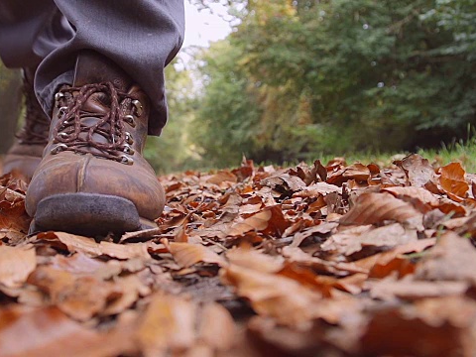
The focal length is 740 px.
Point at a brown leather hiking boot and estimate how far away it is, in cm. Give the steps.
Location: (95, 158)
Edge pixels: (87, 235), (105, 59)
Span in pixels = √((105 - 87)² + (235 - 59)²) = 177 px
Actual span ≈ 16.0 cm
Distance = focal length · actual span / span in pixels = 740 · 16.0 / 177 = 66.9 cm
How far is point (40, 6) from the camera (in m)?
0.941
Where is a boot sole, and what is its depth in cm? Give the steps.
Location: (87, 214)
Edge pixels: (35, 213), (154, 224)
Span in pixels = √((154 - 35)² + (224 - 213)²) = 120 px
Actual span ≈ 9.9 cm
Distance = focal length · actual span / span in pixels = 740 · 9.9 / 120 = 61.0 cm
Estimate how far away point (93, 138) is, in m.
0.679
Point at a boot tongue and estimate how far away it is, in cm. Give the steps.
Location: (99, 71)
Edge pixels: (76, 63), (131, 81)
Span in pixels = √((131 - 76)² + (81 - 63)²) = 58 px
Actual span ≈ 5.6 cm
Distance = focal length · actual span / span in pixels = 740 · 5.6 / 58 = 71.4 cm
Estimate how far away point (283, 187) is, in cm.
82.7
